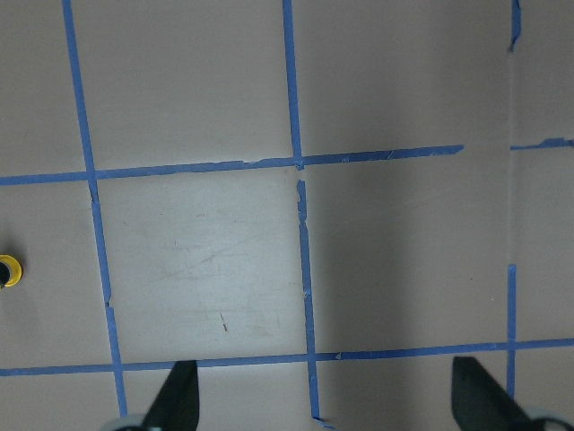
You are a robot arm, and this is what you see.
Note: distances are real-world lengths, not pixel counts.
Please give distance of the point at (38,128) from the point at (10,233).
=> around 13.2 cm
Tell me the distance between the camera and the point at (115,262).
=> around 50.0 cm
is the camera less than 39 cm away from the point at (36,362)
Reply YES or NO.
=> NO
Find the distance between the point at (10,233) and the camera.
=> around 49.8 cm
What depth does the camera see the point at (60,73) at?
=> around 46.7 cm
Does the point at (38,128) sit beyond the 60 cm mark from the camera? Reply YES or NO.
=> NO
Depth of the point at (216,168) from the viewer?
=> around 48.0 cm
Would the point at (214,267) be more than 30 cm from the camera in this shot? Reply YES or NO.
=> YES
